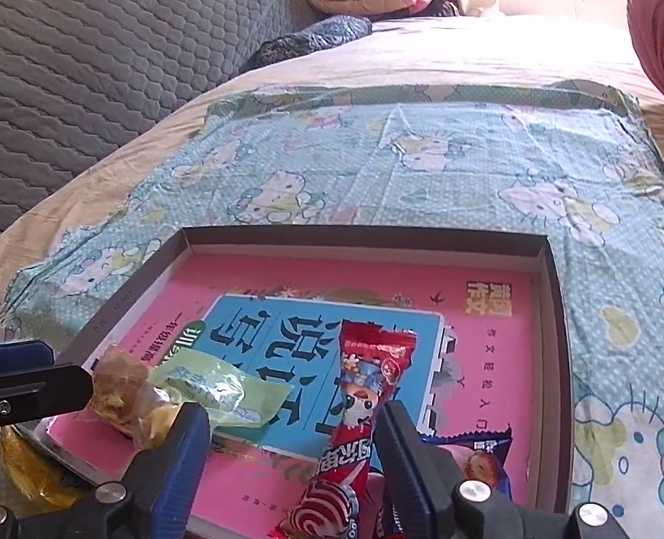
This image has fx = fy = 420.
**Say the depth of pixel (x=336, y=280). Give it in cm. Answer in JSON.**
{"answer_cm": 30.0}

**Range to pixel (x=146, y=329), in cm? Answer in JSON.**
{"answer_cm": 29.3}

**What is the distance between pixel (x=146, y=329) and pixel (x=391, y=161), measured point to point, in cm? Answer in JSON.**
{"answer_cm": 30.2}

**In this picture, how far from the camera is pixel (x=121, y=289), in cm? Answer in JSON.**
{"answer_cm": 29.5}

